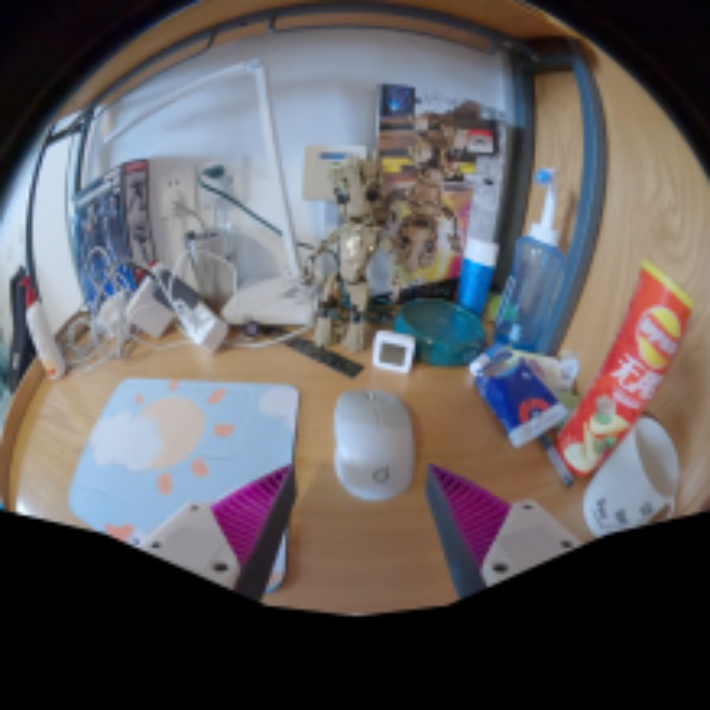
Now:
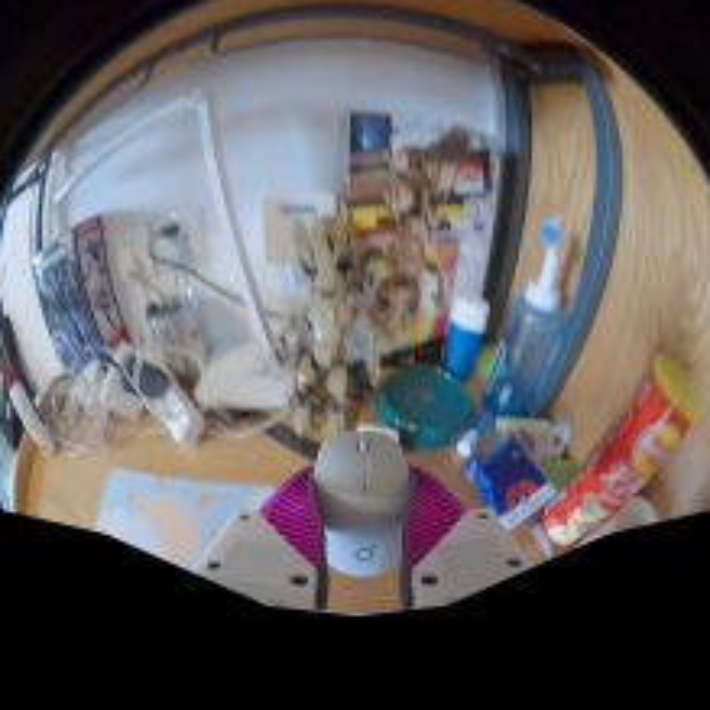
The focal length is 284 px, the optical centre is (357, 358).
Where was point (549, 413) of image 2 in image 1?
[557, 353]
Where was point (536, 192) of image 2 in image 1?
[540, 161]
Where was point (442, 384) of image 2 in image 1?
[456, 314]
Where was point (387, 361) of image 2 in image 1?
[405, 295]
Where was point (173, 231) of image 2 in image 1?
[218, 174]
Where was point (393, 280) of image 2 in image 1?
[414, 219]
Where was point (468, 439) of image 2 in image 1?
[480, 360]
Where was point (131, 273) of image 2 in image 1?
[172, 210]
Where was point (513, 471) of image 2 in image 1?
[525, 389]
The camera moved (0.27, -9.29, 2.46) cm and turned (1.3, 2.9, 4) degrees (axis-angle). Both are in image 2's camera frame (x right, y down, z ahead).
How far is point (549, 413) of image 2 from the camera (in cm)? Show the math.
Same point in image 1: (557, 353)
Lens distortion: too large to triangulate
Depth by eye ≈ 32.0 cm
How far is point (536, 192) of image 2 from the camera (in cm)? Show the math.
Same point in image 1: (540, 161)
Lens distortion: too large to triangulate
Depth by eye ≈ 28.2 cm
